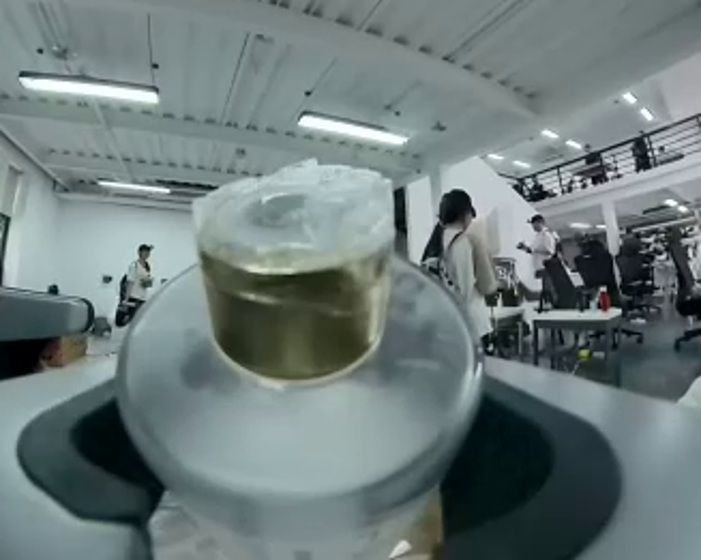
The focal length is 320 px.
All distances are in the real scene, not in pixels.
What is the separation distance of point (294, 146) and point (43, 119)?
3049 millimetres

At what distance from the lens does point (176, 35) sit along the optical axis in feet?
5.526

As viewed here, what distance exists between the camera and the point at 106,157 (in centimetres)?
394.1

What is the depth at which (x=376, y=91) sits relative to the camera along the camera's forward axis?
8.999 feet

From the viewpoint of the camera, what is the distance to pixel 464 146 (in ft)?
12.506

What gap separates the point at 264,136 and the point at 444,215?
2620mm

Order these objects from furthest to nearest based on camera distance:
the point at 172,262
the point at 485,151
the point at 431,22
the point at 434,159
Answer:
the point at 172,262 > the point at 434,159 > the point at 485,151 > the point at 431,22

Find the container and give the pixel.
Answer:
(296,318)

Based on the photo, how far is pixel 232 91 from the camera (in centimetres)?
255.4

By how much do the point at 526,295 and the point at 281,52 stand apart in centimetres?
419.7

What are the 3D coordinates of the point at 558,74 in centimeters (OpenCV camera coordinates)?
(209.4, -180.6, 244.7)

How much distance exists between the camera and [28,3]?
3.238 feet

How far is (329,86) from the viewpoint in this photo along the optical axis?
2614mm

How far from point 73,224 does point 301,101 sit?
4.773 metres

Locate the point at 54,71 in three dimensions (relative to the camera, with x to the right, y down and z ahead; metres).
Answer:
(-2.718, -1.725, 1.780)

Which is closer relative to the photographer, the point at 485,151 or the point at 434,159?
the point at 485,151

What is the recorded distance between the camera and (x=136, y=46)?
170.9 centimetres
